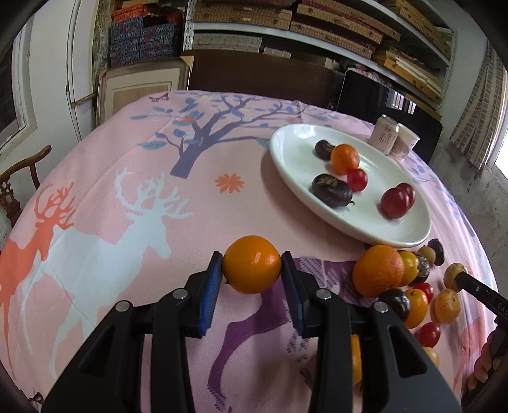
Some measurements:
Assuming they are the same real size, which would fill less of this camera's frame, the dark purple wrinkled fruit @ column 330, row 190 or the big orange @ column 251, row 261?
the dark purple wrinkled fruit
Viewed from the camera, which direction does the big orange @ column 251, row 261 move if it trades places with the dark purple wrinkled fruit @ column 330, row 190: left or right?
right
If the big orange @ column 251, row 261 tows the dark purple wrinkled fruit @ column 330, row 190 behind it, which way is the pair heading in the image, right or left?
left
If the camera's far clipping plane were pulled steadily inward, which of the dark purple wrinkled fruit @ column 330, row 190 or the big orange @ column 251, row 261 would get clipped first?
the dark purple wrinkled fruit
